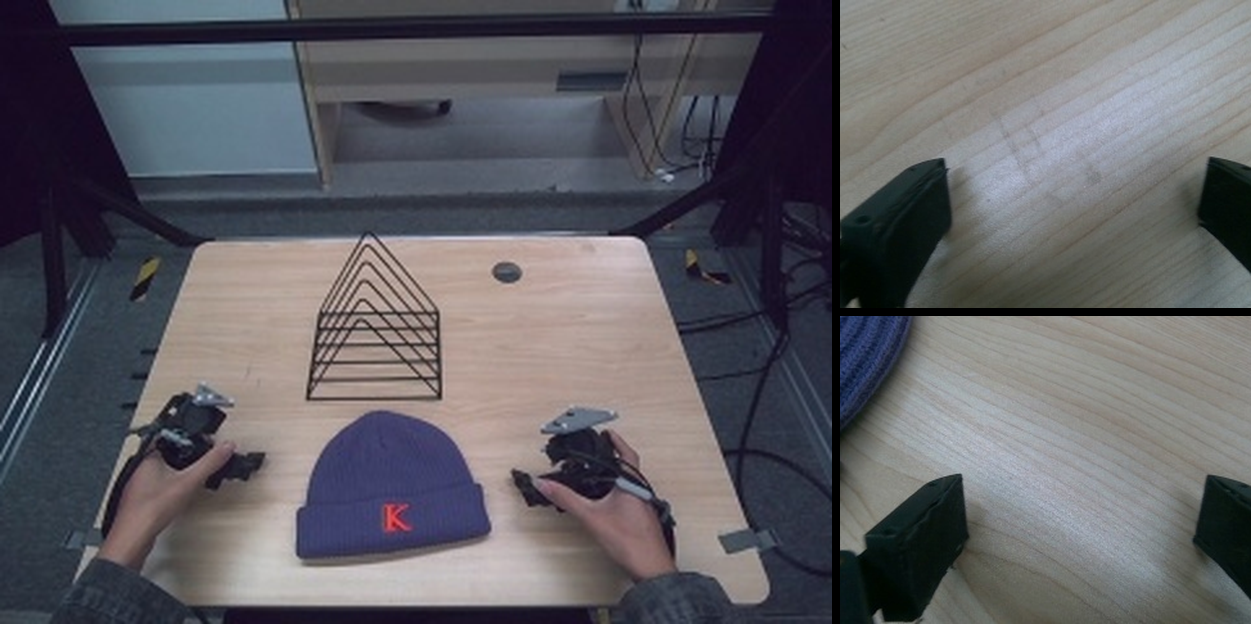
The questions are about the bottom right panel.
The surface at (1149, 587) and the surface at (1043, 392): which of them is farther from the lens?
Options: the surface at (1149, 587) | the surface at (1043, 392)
the surface at (1043, 392)
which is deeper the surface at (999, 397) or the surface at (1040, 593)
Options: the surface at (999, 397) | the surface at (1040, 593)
the surface at (999, 397)
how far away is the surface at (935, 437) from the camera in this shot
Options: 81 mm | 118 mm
118 mm
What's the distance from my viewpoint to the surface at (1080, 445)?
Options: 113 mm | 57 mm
113 mm
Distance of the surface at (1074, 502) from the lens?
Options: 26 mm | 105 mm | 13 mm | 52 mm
105 mm
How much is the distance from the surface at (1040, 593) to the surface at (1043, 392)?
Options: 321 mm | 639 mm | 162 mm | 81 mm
81 mm
